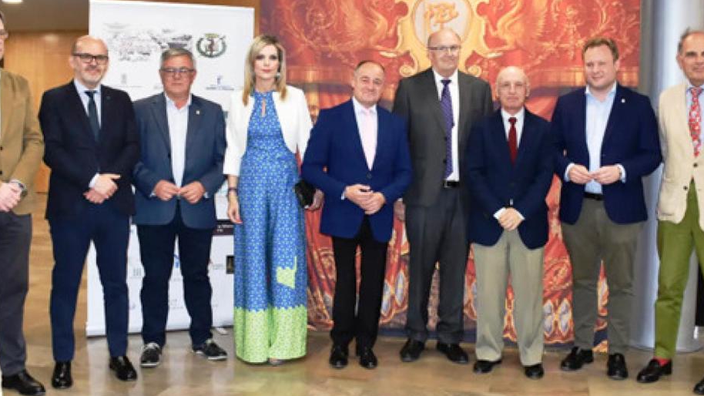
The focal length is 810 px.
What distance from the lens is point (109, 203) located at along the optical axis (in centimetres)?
390

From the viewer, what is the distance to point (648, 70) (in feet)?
15.8

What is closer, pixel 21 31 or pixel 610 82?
pixel 610 82

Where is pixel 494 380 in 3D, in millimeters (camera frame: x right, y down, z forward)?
(732, 937, 4138)

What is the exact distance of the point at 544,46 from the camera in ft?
15.7

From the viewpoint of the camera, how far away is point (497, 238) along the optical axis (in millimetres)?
4148

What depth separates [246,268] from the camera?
4.30 metres

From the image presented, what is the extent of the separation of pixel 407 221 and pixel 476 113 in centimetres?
70

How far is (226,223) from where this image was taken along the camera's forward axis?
5.28m

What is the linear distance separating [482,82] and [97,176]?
6.92 feet

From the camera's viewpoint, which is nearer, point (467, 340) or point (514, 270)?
point (514, 270)

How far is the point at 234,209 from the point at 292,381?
3.18 feet

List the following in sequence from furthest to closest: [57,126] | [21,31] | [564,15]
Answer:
1. [21,31]
2. [564,15]
3. [57,126]

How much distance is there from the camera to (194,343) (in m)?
4.59

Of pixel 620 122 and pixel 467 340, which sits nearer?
pixel 620 122

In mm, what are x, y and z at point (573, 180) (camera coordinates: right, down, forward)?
(1116, -87, 4074)

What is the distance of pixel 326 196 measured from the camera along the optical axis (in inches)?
168

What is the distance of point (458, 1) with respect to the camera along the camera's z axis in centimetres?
489

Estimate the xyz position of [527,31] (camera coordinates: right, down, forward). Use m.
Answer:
(1.04, -0.99, 4.79)

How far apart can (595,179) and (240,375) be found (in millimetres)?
2070

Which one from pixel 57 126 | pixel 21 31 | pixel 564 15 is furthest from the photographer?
pixel 21 31

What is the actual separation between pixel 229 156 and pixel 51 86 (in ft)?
41.9

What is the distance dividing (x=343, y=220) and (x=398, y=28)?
1.43 m
